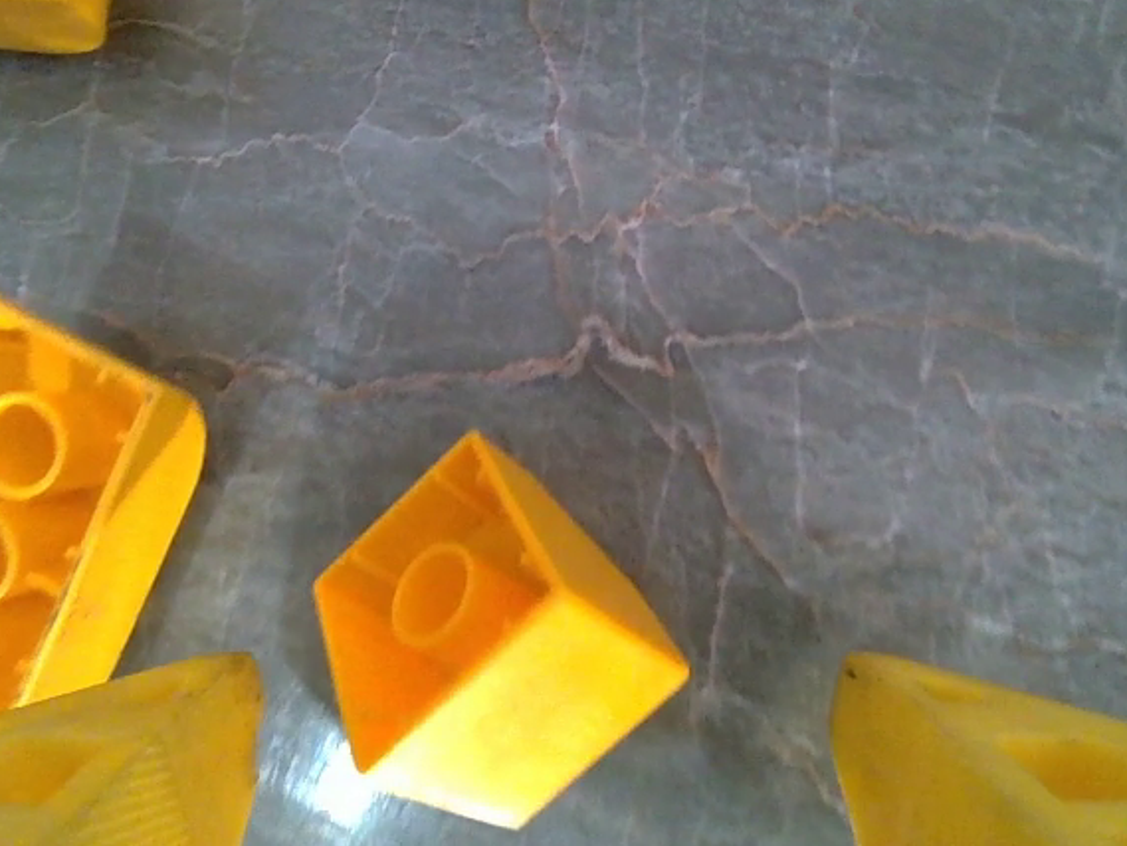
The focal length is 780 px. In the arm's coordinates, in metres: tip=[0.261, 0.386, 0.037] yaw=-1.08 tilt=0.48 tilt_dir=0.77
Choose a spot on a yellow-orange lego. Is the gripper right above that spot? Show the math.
Yellow-orange lego: pixel (494, 648)
Where the gripper would land: (547, 691)
Error right in the image ≈ -0.003 m
Error up in the image ≈ 0.009 m
Image right, in the arm's axes = (cos(yaw), sin(yaw)) = (cos(-1.08), sin(-1.08)) = (0.471, -0.882)
Image up, in the arm's axes = (-sin(yaw), cos(yaw)) = (0.882, 0.471)
Move = error right * image right + error up * image up = -0.003 * (0.471, -0.882) + 0.009 * (0.882, 0.471) = (0.007, 0.007) m
New position = tip + move = (0.261, 0.386) + (0.007, 0.007) = (0.268, 0.393) m
Distance to move = sqrt(0.007^2 + 0.007^2) = 0.010 m
Lined up (within 0.02 m)? 0.010 < 0.02, so yes
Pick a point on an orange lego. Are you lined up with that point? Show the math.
Orange lego: pixel (50, 456)
Where the gripper would land: (547, 691)
Error right in the image ≈ -0.065 m
Error up in the image ≈ 0.028 m
Image right, in the arm's axes = (cos(yaw), sin(yaw)) = (cos(-1.08), sin(-1.08)) = (0.471, -0.882)
Image up, in the arm's axes = (-sin(yaw), cos(yaw)) = (0.882, 0.471)
Move = error right * image right + error up * image up = -0.065 * (0.471, -0.882) + 0.028 * (0.882, 0.471) = (-0.006, 0.071) m
New position = tip + move = (0.261, 0.386) + (-0.006, 0.071) = (0.255, 0.457) m
Distance to move = sqrt((-0.006)^2 + 0.071^2) = 0.071 m
Lined up (within 0.02 m)? 0.071 >= 0.02, so no
